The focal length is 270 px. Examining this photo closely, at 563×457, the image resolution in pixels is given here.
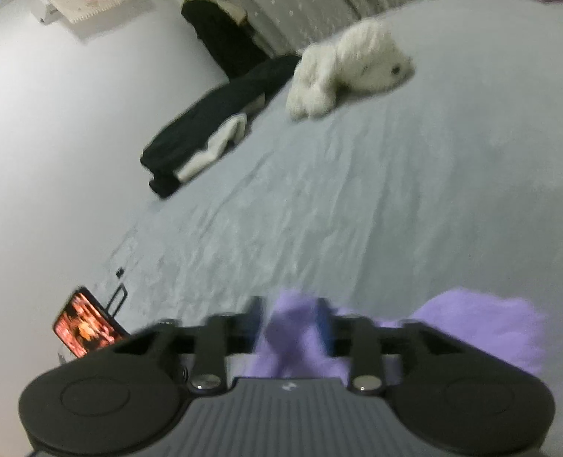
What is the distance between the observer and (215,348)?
70 millimetres

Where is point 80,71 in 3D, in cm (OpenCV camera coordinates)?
(-138.7, -109.1, 127.4)

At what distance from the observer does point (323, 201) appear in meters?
0.299

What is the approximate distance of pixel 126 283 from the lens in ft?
1.939

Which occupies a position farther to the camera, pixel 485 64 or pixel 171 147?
pixel 171 147

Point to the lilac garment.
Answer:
(480,323)

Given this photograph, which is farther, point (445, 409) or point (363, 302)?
point (363, 302)

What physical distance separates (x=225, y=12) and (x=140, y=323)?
241.5 centimetres

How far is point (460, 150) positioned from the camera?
8.49 inches

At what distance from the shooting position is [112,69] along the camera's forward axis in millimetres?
1445

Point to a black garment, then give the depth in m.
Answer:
(211, 117), 0.746 m

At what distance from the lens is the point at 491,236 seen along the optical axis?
5.97 inches

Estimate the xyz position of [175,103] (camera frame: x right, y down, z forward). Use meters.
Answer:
(-0.790, -0.937, 1.796)

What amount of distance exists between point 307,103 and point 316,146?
0.123 meters

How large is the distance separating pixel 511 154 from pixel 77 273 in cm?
175.4

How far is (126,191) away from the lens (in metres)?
1.507

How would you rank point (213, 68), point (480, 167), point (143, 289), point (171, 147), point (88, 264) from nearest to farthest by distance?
point (480, 167) → point (143, 289) → point (171, 147) → point (88, 264) → point (213, 68)

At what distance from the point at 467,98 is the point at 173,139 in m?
0.748

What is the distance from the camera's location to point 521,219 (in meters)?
0.140
